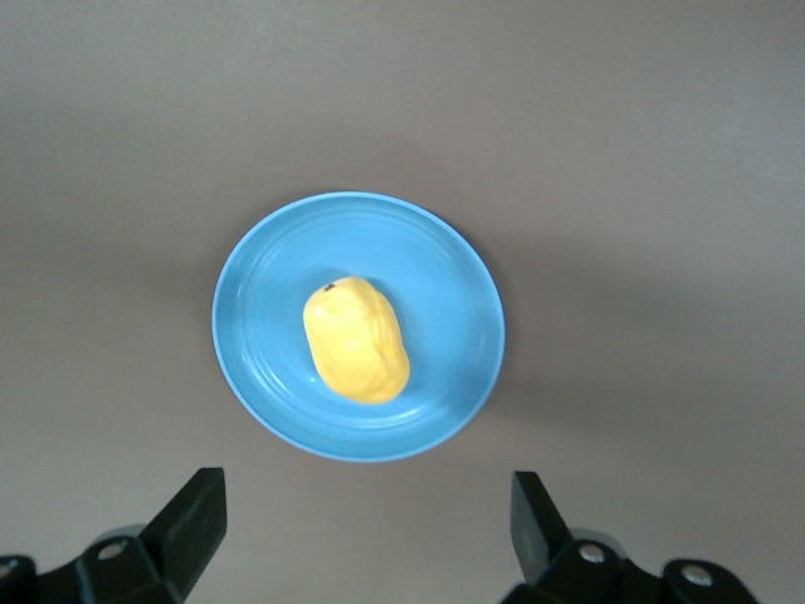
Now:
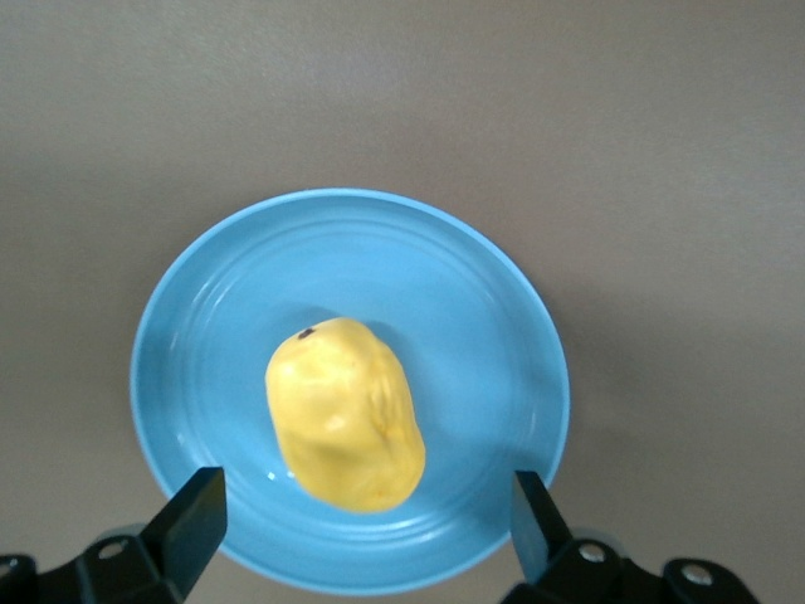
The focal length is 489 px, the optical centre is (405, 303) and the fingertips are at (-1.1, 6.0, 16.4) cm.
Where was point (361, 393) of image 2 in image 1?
[366, 325]
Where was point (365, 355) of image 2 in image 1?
[368, 301]
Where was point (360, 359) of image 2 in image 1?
[365, 304]
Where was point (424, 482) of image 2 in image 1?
[410, 387]
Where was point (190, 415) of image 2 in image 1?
[250, 341]
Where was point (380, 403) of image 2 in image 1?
[378, 332]
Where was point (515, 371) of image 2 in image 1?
[469, 311]
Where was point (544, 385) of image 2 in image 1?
[487, 321]
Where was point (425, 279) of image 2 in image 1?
[408, 249]
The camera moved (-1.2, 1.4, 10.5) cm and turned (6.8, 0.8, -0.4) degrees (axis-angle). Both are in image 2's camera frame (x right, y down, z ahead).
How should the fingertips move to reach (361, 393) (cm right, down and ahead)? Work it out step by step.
In image 1: (366, 325)
Lens distortion: small
With the camera's turn undone = (366, 325) rotated by (-6.8, -0.8, 0.4) degrees = (358, 384)
Parallax in y = 384 - 393 = -9 px, too small to triangulate
Depth by eye ≈ 19.0 cm
Right of the camera = (x - centre x) * depth / focal length = (361 - 405) * 19.0 / 489 = -1.7 cm
Down from the camera = (y - centre y) * depth / focal length = (393 - 303) * 19.0 / 489 = 3.5 cm
From the fingertips = (right, down, depth) - fingertips = (-1.7, 3.5, 19.0) - (-1.1, 6.0, 16.4) = (-0.6, -2.5, 2.6) cm
If I closed now, would that point be between the fingertips? no
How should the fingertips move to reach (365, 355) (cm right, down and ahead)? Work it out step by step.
In image 1: (368, 301)
Lens distortion: small
With the camera's turn undone = (368, 301) rotated by (-6.8, -0.8, 0.4) degrees = (361, 359)
Parallax in x = 361 - 365 = -4 px, too small to triangulate
Depth by eye ≈ 19.4 cm
Right of the camera = (x - centre x) * depth / focal length = (365 - 405) * 19.4 / 489 = -1.6 cm
Down from the camera = (y - centre y) * depth / focal length = (355 - 303) * 19.4 / 489 = 2.1 cm
From the fingertips = (right, down, depth) - fingertips = (-1.6, 2.1, 19.4) - (-1.1, 6.0, 16.4) = (-0.5, -3.9, 3.0) cm
If I closed now, would that point be between the fingertips? no
